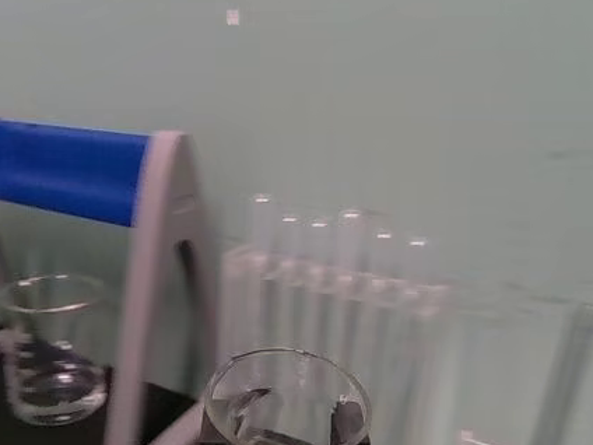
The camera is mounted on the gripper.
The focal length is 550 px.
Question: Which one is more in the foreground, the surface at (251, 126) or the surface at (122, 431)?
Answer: The surface at (122, 431)

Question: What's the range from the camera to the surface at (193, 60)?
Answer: 46.5 cm

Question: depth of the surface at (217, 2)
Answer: 44.5 cm

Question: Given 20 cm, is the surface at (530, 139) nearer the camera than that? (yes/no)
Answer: No

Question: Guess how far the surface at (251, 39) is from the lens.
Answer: 43.8 cm

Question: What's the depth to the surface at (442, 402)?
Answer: 43.0 cm

